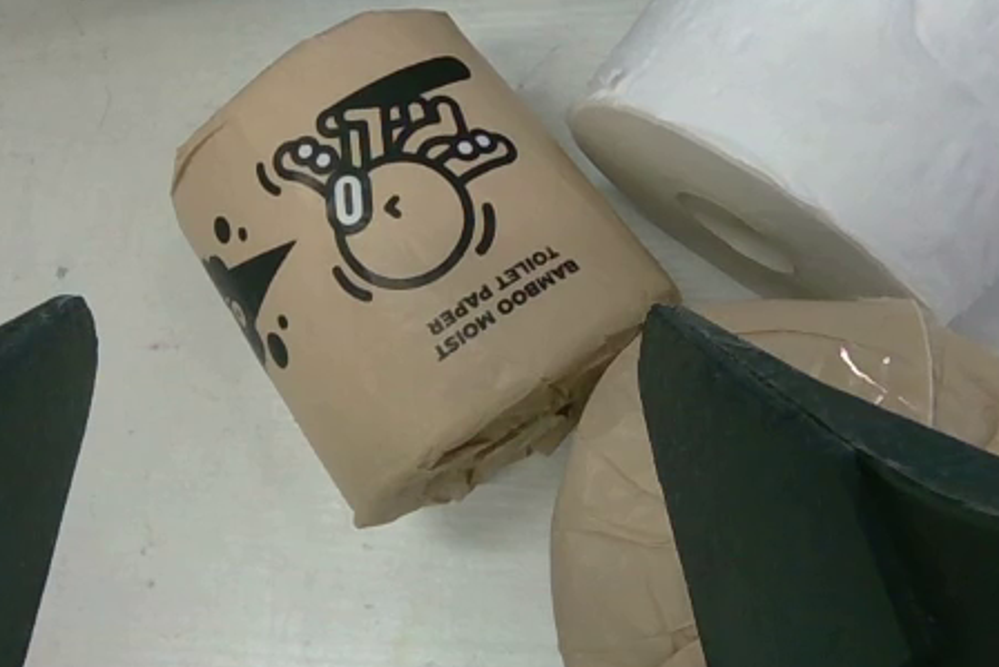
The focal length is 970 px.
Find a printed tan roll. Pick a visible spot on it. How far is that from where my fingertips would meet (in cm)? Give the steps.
Where the fingertips would meet: at (363, 318), depth ≈ 14.9 cm
Printed tan roll: at (440, 279), depth ≈ 23.3 cm
Ahead = object depth − fingertip depth = 23.3 − 14.9 = 8.4 cm
Right of the fingertips ≈ 1.7 cm
Down from the fingertips ≈ 0.1 cm
Distance = √(ahead² + right² + down²) = √(8.4² + 1.7² + 0.1²) = 8.6 cm
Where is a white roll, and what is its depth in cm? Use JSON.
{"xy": [846, 101], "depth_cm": 21.0}
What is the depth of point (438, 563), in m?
0.310
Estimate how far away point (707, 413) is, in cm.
11.8
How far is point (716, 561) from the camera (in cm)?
11.5
